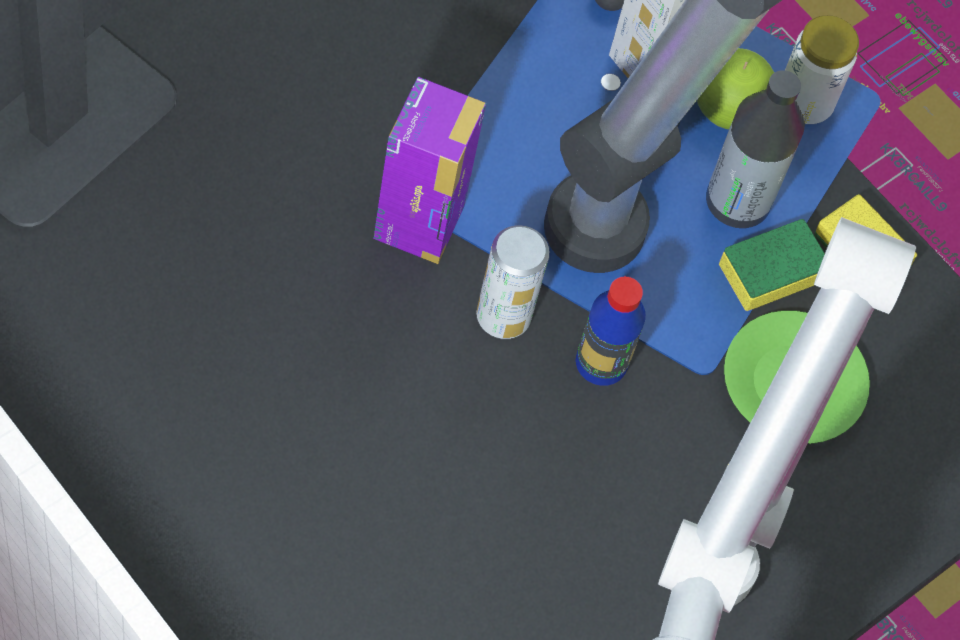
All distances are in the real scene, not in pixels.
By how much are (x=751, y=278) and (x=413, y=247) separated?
0.327m

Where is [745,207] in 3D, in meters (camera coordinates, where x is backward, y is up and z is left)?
(-2.412, 0.110, -0.258)

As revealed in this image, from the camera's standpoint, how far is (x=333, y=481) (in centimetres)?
227.7

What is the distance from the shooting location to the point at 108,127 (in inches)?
94.98

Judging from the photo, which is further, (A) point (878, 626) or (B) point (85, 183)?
(A) point (878, 626)

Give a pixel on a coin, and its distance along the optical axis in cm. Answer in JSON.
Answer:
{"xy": [610, 82], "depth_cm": 250.8}

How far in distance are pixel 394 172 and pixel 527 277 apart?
158mm

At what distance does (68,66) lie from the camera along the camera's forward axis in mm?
2315

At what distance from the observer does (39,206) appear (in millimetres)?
2364

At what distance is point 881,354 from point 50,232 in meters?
0.809

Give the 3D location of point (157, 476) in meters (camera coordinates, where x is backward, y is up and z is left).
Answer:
(-2.260, -0.143, 0.294)

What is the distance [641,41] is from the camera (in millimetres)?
2451

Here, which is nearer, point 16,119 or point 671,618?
point 671,618

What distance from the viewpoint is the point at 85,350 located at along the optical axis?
2.310m

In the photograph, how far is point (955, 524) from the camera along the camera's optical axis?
7.635 feet

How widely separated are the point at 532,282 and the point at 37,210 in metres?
0.484

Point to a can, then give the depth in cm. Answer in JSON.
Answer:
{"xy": [512, 281], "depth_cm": 226.0}

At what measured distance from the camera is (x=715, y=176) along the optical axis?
2.416 meters

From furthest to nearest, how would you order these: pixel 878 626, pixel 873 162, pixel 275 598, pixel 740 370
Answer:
1. pixel 873 162
2. pixel 878 626
3. pixel 740 370
4. pixel 275 598
